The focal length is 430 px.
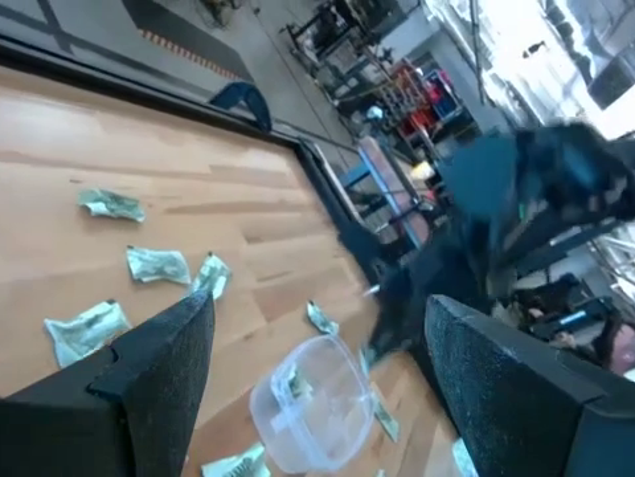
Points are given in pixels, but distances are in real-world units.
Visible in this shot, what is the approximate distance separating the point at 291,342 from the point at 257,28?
187.18 inches

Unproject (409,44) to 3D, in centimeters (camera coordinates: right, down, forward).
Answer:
(91.9, -195.5, 439.6)

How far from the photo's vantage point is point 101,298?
0.29 meters

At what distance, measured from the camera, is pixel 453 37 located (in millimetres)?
4292

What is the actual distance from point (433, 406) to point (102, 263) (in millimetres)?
609

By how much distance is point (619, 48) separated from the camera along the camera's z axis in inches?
144.77

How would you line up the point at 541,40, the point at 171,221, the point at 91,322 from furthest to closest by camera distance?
the point at 541,40, the point at 171,221, the point at 91,322

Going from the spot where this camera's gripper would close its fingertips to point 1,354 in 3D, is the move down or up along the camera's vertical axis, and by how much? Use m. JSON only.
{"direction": "down", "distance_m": 0.042}

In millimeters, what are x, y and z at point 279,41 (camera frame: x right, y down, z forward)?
(-449, -2302, 5006)

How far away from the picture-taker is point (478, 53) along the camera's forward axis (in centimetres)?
426.0

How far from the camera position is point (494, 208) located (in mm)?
305

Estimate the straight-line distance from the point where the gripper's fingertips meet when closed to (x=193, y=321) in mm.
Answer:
36

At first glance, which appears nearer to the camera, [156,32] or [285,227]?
[285,227]

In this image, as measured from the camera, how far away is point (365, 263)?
0.81 m

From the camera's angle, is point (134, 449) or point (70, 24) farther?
point (70, 24)

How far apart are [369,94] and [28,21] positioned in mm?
3390

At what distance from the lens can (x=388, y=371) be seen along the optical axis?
64.2 cm

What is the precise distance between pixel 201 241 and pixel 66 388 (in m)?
0.38

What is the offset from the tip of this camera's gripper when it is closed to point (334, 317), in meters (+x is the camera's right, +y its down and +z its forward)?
(0.019, 0.088, 0.480)

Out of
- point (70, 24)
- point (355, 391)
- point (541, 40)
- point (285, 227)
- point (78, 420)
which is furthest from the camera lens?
point (541, 40)

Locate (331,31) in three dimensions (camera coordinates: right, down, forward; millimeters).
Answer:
(139, -2183, 4542)

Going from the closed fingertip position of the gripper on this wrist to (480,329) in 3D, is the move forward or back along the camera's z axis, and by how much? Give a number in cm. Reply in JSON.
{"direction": "back", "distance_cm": 2.2}

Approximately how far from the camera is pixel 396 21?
4.38 meters

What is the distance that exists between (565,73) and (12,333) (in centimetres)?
480.3

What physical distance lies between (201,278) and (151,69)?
8.167ft

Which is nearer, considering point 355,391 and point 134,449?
point 134,449

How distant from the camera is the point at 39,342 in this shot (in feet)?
0.77
